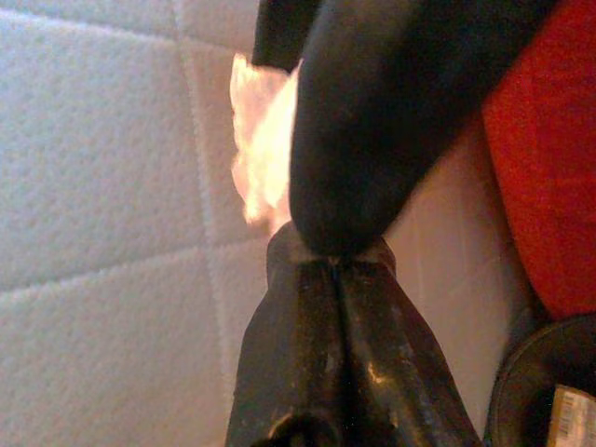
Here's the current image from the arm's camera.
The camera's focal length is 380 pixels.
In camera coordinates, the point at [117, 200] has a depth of 6.4 inches.
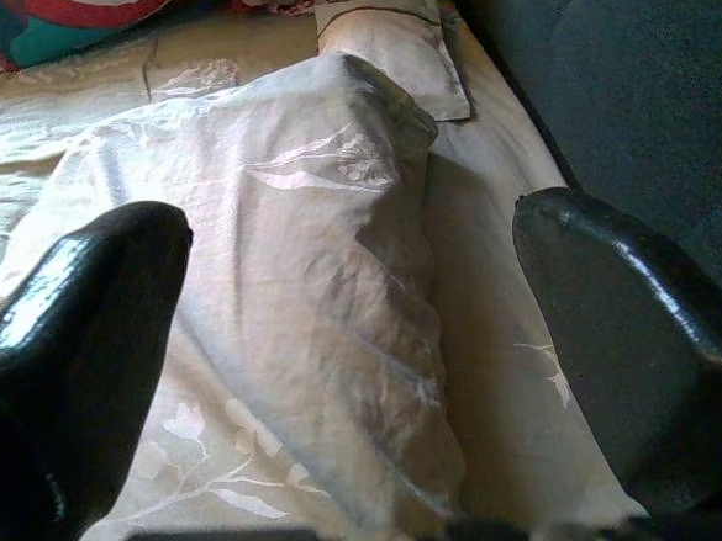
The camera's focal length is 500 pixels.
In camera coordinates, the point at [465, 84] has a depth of 24.9 inches.
